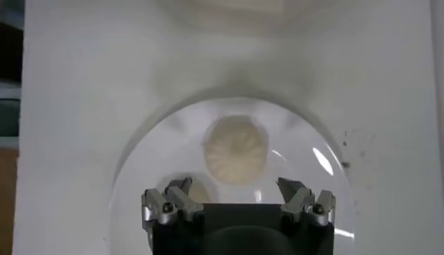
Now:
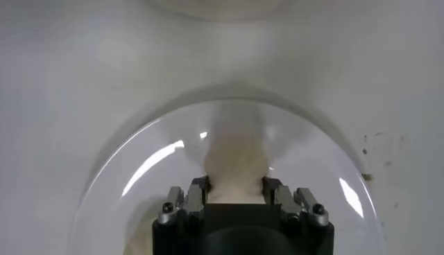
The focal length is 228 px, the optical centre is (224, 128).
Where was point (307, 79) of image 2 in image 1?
[298, 83]
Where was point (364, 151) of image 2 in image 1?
[344, 143]
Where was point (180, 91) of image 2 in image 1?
[193, 89]
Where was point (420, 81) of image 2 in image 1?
[390, 87]
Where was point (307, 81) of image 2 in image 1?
[298, 84]
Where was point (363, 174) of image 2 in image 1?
[342, 163]
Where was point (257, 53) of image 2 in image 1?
[257, 60]
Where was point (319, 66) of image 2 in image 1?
[308, 72]
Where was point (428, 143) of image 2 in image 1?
[395, 138]
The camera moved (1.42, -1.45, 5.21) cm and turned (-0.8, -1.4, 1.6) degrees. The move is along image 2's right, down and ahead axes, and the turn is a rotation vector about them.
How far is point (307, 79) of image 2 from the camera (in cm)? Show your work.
Match in image 1: (298, 83)
Lens distortion: small
With the camera's turn undone = (298, 83) rotated by (0.8, 1.4, -1.6) degrees = (303, 77)
Parallax in x = 303 - 307 = -4 px, too small to triangulate
Depth: about 26.3 cm
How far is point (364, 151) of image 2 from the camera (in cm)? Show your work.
Match in image 1: (344, 143)
Lens distortion: small
With the camera's turn undone = (344, 143) rotated by (0.8, 1.4, -1.6) degrees = (351, 137)
Parallax in y = 137 - 151 = -14 px
Pixels from centre = 137 - 128 = 9 px
Depth = (focal length * move down - pixels from centre * move ahead) / parallax = (228 * (-1.45) - 9 * 5.21) / (-14) = (-330.6 - 46.89) / (-14) = -377.49 / (-14) = 27.0 cm
